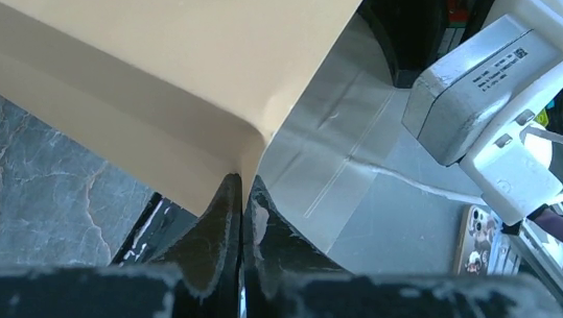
Along the camera's depth axis, how much farther is pixel (434, 241) than pixel (211, 264) in centimetres? No need to be exact. Write numbers in words.

Fifty-four centimetres.

Checking: how far is pixel (496, 46) from my camera right now in centimetres? No need to be exact. Write numbers in words.

Fourteen centimetres.

I need to know which is nearer the camera, pixel (158, 234) or pixel (208, 263).

Pixel (208, 263).

Give me the depth of pixel (124, 262). Answer in centimetres. No need to be exact. Write numbers in words.

Thirty-five centimetres.

